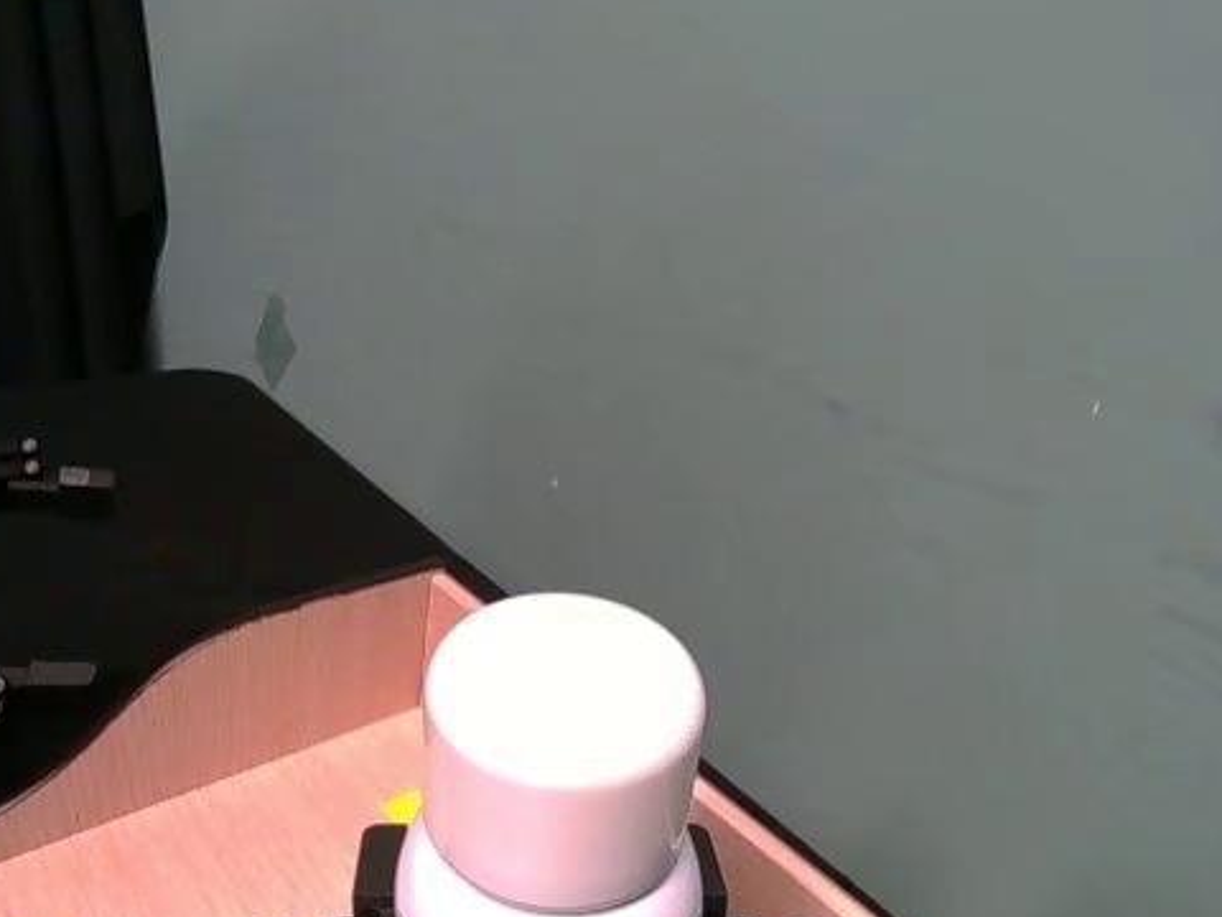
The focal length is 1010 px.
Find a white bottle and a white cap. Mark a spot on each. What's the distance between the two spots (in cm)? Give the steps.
White bottle: pixel (551, 874), depth ~ 11.6 cm
White cap: pixel (561, 696), depth ~ 12.0 cm
Difference across the image ~ 2.0 cm
Depth difference = 12.0 - 11.6 = 0.4 cm
Total distance = sqrt(difference across the image**2 + depth difference**2) = sqrt(2.0**2 + 0.4**2) = 2.0 cm
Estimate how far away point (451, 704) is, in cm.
11.9
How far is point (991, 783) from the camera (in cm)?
36.0
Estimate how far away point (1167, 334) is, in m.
0.283
